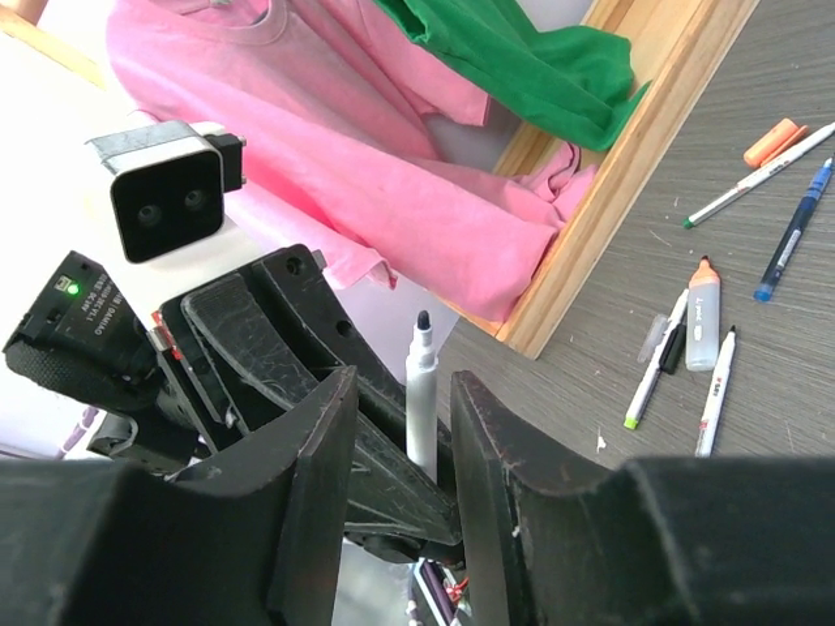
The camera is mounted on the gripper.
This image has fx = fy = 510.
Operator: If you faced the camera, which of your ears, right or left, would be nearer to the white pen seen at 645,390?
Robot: Left
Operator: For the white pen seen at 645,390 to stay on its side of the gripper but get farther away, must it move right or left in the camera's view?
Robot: Right
